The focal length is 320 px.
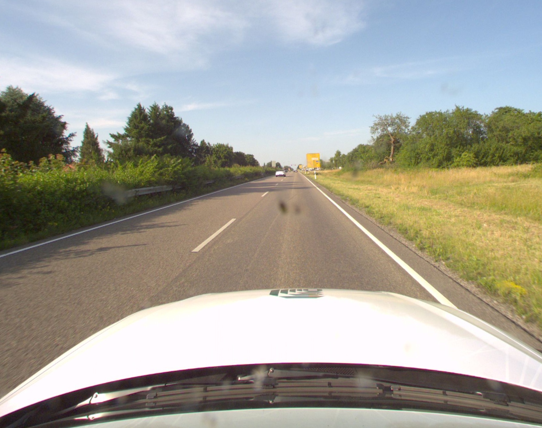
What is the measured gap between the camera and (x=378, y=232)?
762cm

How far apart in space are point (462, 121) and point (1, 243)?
43644 mm

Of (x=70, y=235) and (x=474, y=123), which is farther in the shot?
(x=474, y=123)

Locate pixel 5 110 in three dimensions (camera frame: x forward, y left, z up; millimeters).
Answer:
(31074, 25005, 9789)

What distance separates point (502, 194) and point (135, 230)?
12.3 meters

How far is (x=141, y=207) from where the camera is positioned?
13.2 m

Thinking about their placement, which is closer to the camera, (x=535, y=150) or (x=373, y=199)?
(x=373, y=199)

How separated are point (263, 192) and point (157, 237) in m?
13.7

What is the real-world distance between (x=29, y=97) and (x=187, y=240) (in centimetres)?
4224

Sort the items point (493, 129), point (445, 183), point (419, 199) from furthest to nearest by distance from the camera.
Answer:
point (493, 129) → point (445, 183) → point (419, 199)

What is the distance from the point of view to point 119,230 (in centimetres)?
885

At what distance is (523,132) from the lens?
126 feet

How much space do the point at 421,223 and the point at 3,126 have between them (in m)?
35.4

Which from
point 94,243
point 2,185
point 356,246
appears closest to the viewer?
point 356,246

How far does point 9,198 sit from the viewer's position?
777cm

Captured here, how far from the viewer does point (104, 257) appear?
610 cm

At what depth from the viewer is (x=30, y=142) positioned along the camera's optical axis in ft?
108

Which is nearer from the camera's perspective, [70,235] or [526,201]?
[70,235]

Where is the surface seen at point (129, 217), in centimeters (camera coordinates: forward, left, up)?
(1117, 467, -6)

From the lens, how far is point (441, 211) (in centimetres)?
1066

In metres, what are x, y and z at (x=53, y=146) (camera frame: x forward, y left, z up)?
(36.90, 24.10, 7.61)

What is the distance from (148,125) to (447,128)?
50373 millimetres

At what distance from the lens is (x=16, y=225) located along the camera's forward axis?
7931 millimetres
